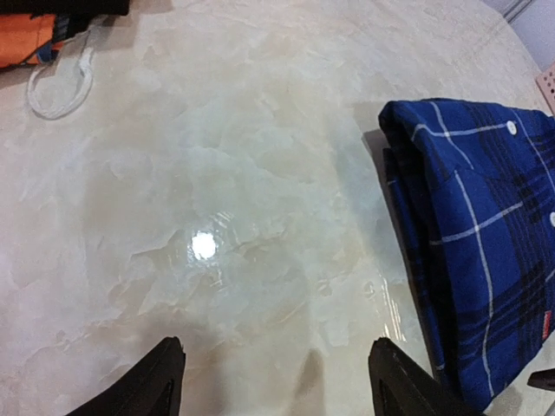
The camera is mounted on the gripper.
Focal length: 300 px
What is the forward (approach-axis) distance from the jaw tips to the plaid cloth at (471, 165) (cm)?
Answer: 9.5 centimetres
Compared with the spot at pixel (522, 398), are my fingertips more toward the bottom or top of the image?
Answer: top
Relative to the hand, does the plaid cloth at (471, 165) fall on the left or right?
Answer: right
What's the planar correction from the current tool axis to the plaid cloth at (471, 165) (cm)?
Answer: 12.6 centimetres to the right and 4.1 centimetres up
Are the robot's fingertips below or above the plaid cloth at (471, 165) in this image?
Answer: below
